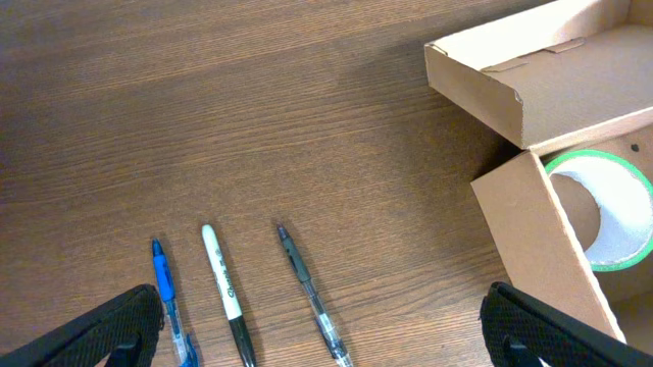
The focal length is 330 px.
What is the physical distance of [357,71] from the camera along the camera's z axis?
1.085ft

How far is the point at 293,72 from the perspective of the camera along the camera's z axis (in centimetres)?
33.5

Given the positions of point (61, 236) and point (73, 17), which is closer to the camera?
point (61, 236)

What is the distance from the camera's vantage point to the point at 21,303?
0.308 m

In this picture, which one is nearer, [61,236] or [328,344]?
[328,344]

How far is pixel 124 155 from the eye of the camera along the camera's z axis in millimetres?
331

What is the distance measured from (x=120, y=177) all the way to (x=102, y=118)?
0.228 ft

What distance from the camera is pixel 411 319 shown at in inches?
11.13

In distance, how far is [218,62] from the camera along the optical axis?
1.127 feet

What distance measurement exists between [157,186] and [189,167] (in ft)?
0.116

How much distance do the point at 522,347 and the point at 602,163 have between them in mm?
247

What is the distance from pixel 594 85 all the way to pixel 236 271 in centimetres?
32.4

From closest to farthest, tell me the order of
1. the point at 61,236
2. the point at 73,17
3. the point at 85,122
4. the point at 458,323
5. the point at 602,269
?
the point at 602,269 < the point at 458,323 < the point at 61,236 < the point at 85,122 < the point at 73,17

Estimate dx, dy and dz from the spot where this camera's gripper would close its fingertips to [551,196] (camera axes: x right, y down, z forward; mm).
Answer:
(136, -26, 103)

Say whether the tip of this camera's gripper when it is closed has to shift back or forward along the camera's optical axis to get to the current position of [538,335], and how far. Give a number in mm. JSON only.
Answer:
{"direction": "back", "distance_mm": 24}

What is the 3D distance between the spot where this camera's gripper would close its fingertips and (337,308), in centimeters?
20.7

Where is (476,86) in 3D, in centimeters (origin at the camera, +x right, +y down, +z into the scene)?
(10.5, -6.9, 23.2)

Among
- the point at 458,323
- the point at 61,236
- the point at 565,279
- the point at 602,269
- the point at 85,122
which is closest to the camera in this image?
the point at 565,279

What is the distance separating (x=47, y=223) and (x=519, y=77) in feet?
1.510

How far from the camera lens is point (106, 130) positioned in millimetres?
337

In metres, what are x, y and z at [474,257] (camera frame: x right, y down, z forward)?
(0.129, 0.064, 0.289)

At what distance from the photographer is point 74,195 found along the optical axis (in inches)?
12.83

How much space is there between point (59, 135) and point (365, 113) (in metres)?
0.316

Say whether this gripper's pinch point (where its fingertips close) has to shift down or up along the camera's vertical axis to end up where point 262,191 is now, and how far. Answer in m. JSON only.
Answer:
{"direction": "up", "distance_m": 0.027}

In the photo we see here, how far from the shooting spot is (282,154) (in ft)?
1.048

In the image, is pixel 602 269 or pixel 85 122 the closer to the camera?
pixel 602 269

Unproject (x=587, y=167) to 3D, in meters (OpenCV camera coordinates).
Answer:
(0.215, -0.014, 0.272)
